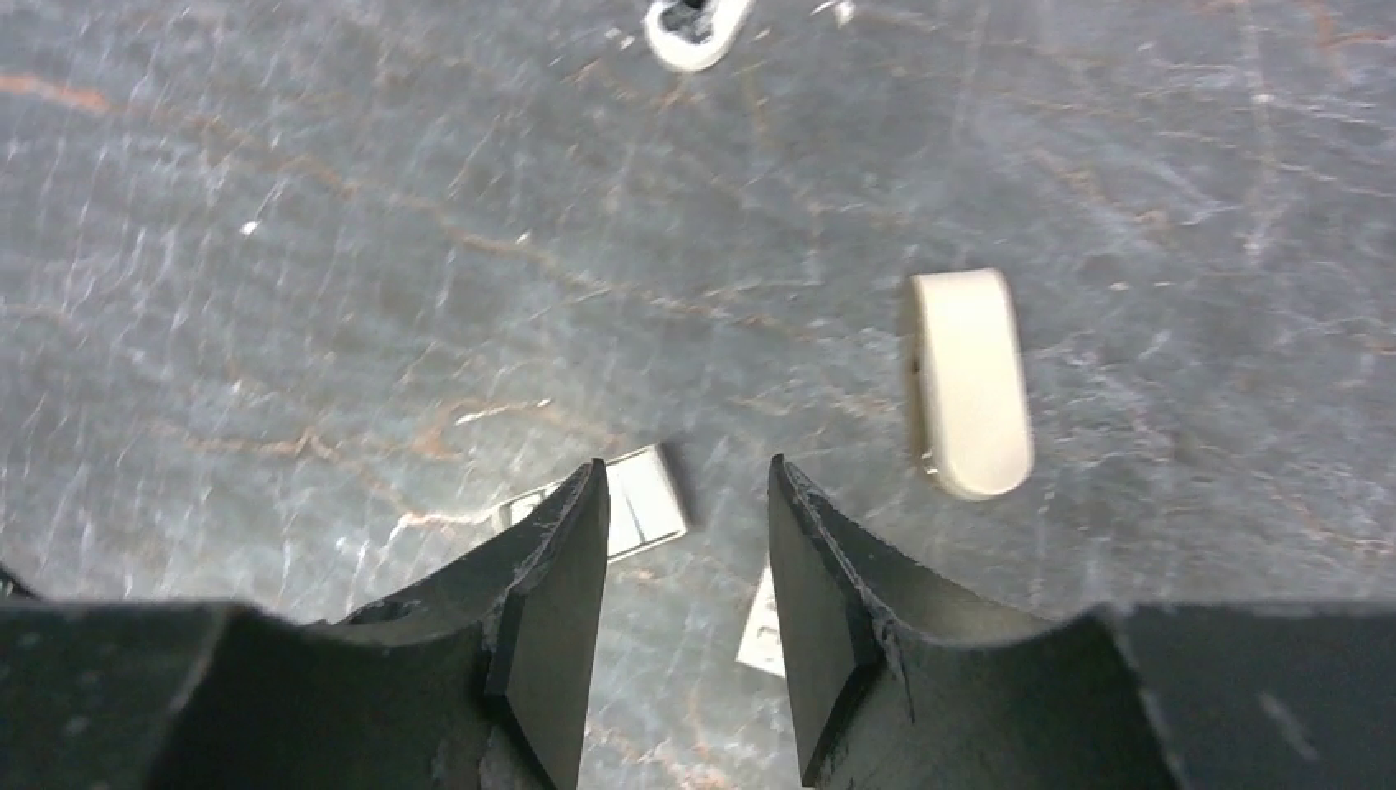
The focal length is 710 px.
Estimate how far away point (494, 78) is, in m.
0.24
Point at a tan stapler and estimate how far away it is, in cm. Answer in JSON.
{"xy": [972, 428], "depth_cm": 18.1}
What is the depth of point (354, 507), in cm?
24.7
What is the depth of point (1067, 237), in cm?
21.6
